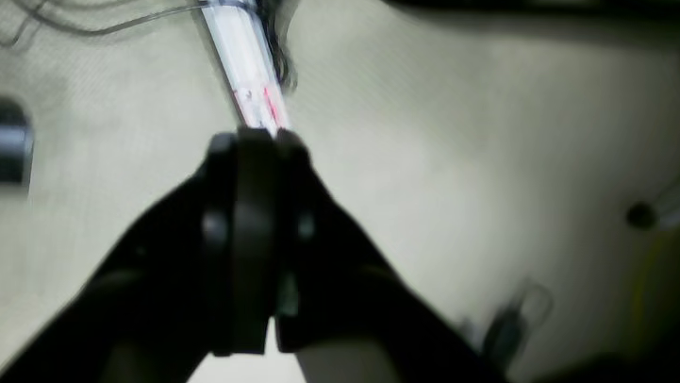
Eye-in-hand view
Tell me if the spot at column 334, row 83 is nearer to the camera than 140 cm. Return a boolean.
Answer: True
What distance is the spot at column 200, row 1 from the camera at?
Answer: 63.0 cm
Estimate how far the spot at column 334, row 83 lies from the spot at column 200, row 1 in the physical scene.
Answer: 26.1 cm
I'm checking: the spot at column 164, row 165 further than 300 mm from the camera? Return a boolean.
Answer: True
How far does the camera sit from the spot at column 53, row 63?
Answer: 58.7 cm
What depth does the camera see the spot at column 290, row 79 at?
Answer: 77.7 cm
